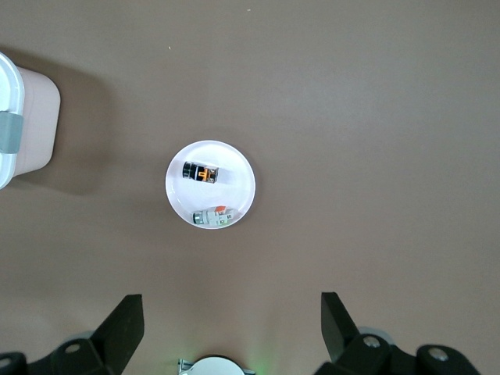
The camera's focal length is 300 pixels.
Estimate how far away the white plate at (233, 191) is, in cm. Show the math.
Real span ≈ 18.4 cm
Edges: (166, 184), (255, 184)
Apparent span = 255 - 166 = 89 px
Distance from the camera = focal length * real span / apparent span = 300 * 18.4 / 89 = 62.0 cm
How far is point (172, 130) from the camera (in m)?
0.618
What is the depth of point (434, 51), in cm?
56.3
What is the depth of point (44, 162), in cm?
61.4
